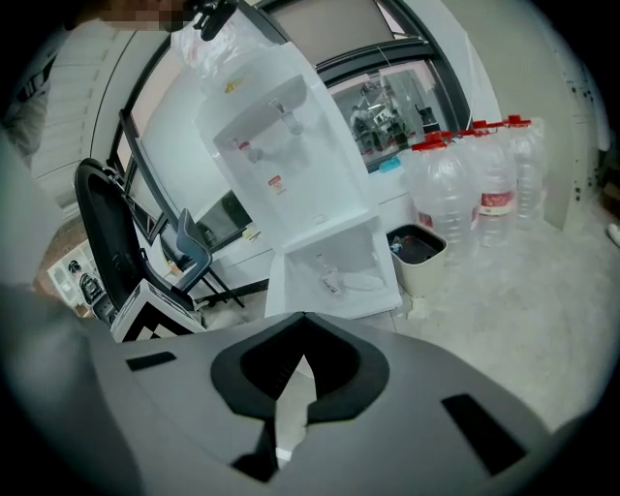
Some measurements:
Roughly how far is the spot at x=365, y=305 from the spot at x=314, y=233 in the actual scene?
Options: 562 millimeters | 361 millimeters
361 millimeters
Work out how far the spot at x=364, y=167 is from the spot at x=387, y=228.
Options: 764 millimeters | 487 millimeters
487 millimeters
Which sits further from the lens, the spot at x=206, y=232 or the spot at x=364, y=167?
Options: the spot at x=206, y=232 | the spot at x=364, y=167
the spot at x=206, y=232
